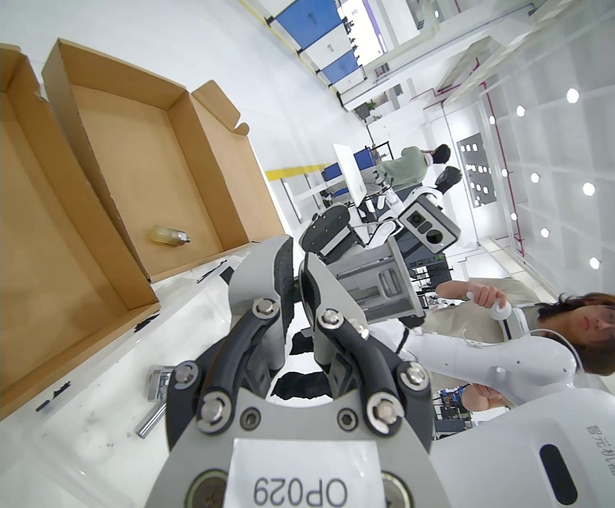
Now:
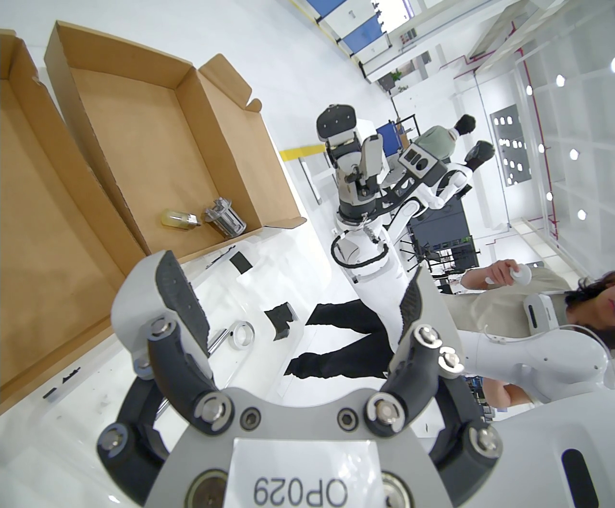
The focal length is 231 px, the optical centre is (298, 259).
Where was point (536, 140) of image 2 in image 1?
[499, 165]
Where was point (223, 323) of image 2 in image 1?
[211, 338]
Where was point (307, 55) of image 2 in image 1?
[288, 83]
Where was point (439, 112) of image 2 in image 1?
[410, 139]
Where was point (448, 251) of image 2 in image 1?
[424, 268]
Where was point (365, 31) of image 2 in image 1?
[343, 64]
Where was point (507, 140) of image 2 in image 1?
[473, 166]
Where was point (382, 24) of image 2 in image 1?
[358, 58]
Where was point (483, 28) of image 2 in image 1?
[450, 63]
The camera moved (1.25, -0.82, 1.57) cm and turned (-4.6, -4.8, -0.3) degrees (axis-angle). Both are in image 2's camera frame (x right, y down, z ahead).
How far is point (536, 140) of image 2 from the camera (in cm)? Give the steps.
Match in image 1: (499, 165)
Lens distortion: too large to triangulate
Estimated depth ≈ 495.2 cm
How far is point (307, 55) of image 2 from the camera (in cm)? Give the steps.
Match in image 1: (288, 83)
Lens distortion: too large to triangulate
Estimated depth ≈ 312.3 cm
